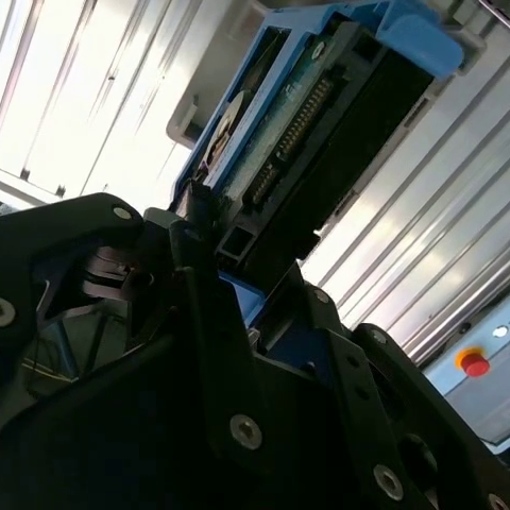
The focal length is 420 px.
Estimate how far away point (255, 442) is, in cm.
6.8
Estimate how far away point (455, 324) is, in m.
0.546
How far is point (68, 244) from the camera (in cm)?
9.6
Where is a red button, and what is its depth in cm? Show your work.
Position in the image: (475, 366)
Edge pixels: (465, 355), (484, 374)
Apparent span = sqrt((484 - 465)**2 + (374 - 355)**2) = 27 px
Actual span ~ 3.1 cm
Distance from the camera = focal length * actual span / apparent span = 420 * 3.1 / 27 = 48.2 cm
